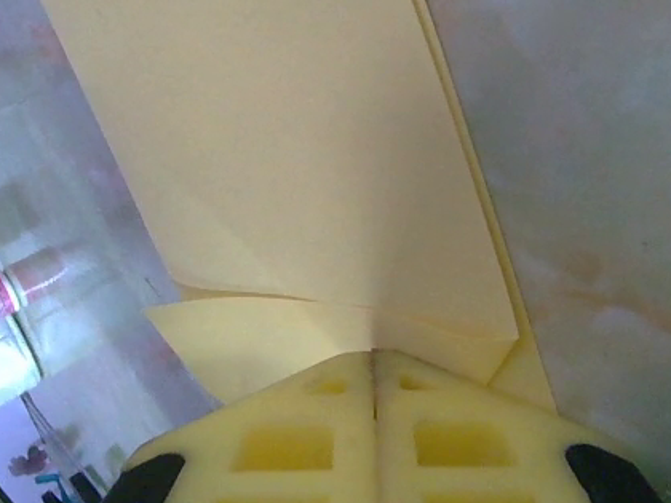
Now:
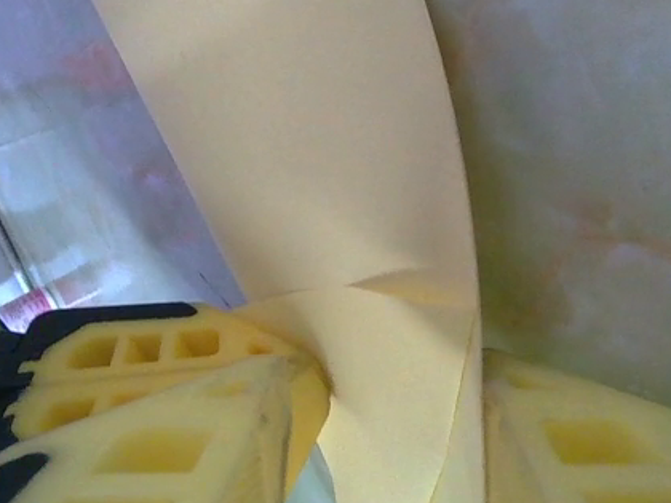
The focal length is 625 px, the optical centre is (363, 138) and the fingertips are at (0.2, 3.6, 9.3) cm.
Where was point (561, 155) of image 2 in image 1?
[541, 193]
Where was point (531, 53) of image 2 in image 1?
[508, 63]
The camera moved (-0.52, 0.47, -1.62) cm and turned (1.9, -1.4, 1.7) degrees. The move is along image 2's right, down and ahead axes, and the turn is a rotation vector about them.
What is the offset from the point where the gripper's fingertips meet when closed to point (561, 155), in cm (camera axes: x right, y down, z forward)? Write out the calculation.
Match in image 1: (541, 193)
Lens distortion: small
Without the rotation = (541, 193) rotated by (-1.9, 1.4, -1.7) degrees = (560, 209)
Parallax in y = 209 - 155 = 54 px
Pixels from centre = 209 - 138 = 71 px
Depth = (focal length × move down - pixels from centre × move ahead) / parallax = (625 × 0.47 - 71 × (-1.62)) / 54 = (293.75 - (-115.02)) / 54 = 408.77 / 54 = 7.6 cm
Right of the camera = (x - centre x) × depth / focal length = (561 - 363) × 7.6 / 625 = 2.4 cm
Down from the camera = (y - centre y) × depth / focal length = (155 - 138) × 7.6 / 625 = 0.2 cm
From the fingertips = (right, down, depth) - fingertips = (2.4, 0.2, 7.6) - (0.2, 3.6, 9.3) = (2.2, -3.4, -1.7) cm
Between the fingers? no
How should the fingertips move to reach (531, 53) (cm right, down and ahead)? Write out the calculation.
Match in image 1: (508, 63)
Lens distortion: small
Without the rotation = (508, 63) rotated by (-1.9, 1.4, -1.7) degrees = (522, 79)
Parallax in y = 79 - 53 = 26 px
Pixels from centre = 79 - 138 = -59 px
Depth = (focal length × move down - pixels from centre × move ahead) / parallax = (625 × 0.47 - (-59) × (-1.62)) / 26 = (293.75 - 95.58) / 26 = 198.17 / 26 = 7.6 cm
Right of the camera = (x - centre x) × depth / focal length = (531 - 363) × 7.6 / 625 = 2.0 cm
Down from the camera = (y - centre y) × depth / focal length = (53 - 138) × 7.6 / 625 = -1.0 cm
From the fingertips = (right, down, depth) - fingertips = (2.0, -1.0, 7.6) - (0.2, 3.6, 9.3) = (1.8, -4.6, -1.7) cm
Between the fingers? no
